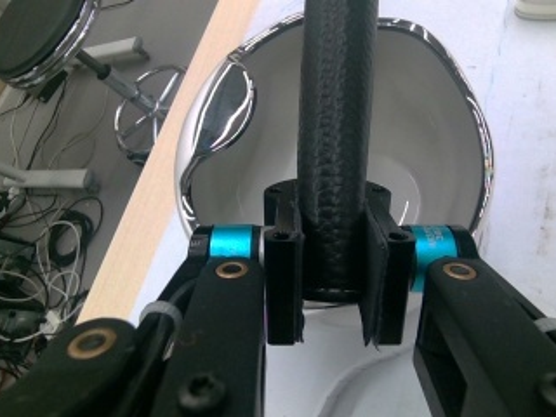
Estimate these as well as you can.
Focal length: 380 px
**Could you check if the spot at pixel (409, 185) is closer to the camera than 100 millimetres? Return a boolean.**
False

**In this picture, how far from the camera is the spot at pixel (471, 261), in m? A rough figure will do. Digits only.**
0.08

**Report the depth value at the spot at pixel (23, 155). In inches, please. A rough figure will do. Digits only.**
66

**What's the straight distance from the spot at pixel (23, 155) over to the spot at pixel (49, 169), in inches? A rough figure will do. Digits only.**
9

